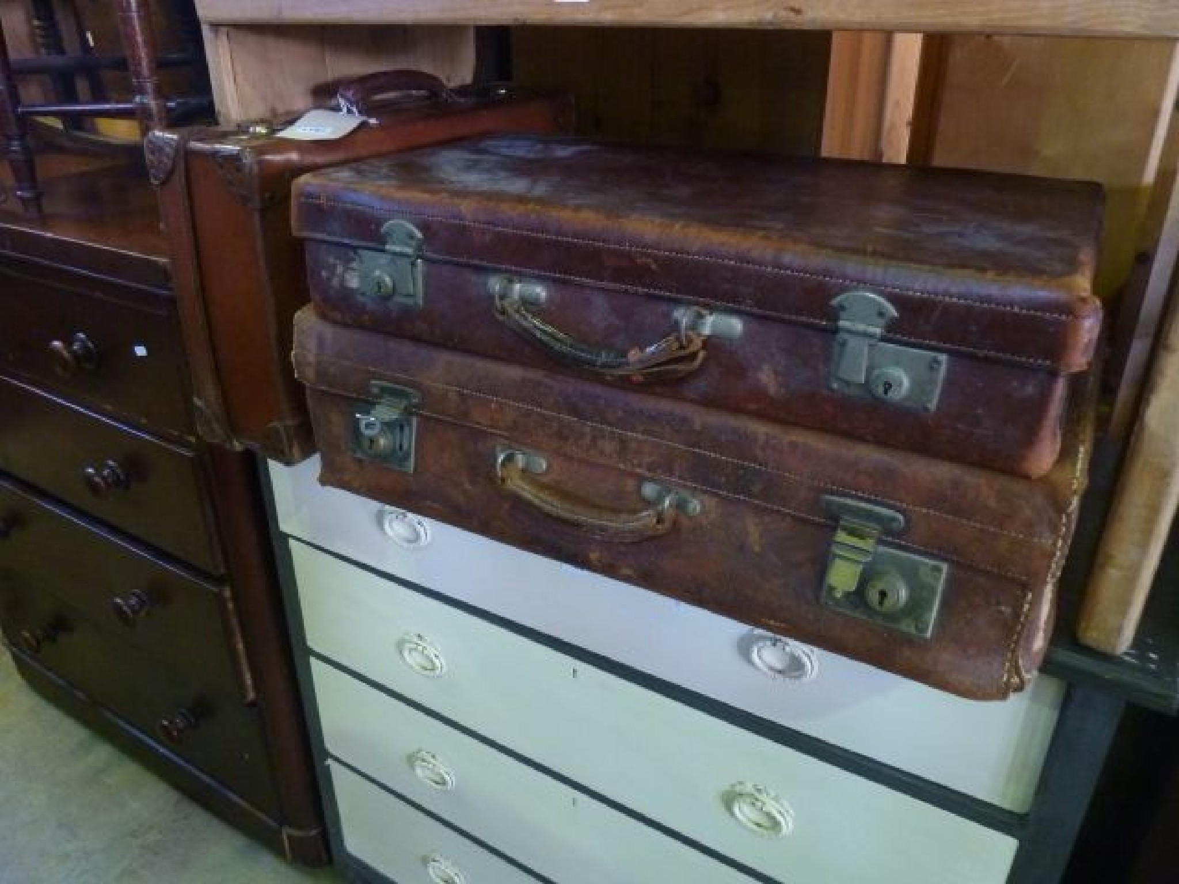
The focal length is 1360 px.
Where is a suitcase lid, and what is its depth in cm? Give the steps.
Location: (746, 236)
Edge pixels: (299, 183), (1088, 271)
Span in the image = √((1088 − 299)² + (271 − 183)²) = 794 px
Real span ≈ 55.2 cm
Distance from the camera = focal length × real span / span in the image = 1360 × 55.2 / 794 = 94.5 cm
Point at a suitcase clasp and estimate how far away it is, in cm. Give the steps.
Location: (878, 571)
Edge pixels: (823, 496), (930, 634)
Span in the image = √((930 − 823)² + (634 − 496)²) = 175 px
Real span ≈ 11.6 cm
Distance from the camera = focal length × real span / span in the image = 1360 × 11.6 / 175 = 90.1 cm
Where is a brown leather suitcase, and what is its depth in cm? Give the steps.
Location: (730, 284)
Edge pixels: (293, 219), (1095, 331)
Span in the image = √((1095 − 293)² + (331 − 219)²) = 810 px
Real span ≈ 55.4 cm
Distance from the camera = focal length × real span / span in the image = 1360 × 55.4 / 810 = 93.0 cm
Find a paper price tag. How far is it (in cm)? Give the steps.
Location: (321, 126)
Edge pixels: (275, 133), (363, 119)
Span in the image = √((363 − 275)² + (133 − 119)²) = 89 px
Real span ≈ 7.7 cm
Distance from the camera = focal length × real span / span in the image = 1360 × 7.7 / 89 = 117.7 cm
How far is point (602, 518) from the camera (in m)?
1.000
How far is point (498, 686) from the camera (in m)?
1.281
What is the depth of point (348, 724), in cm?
150.5
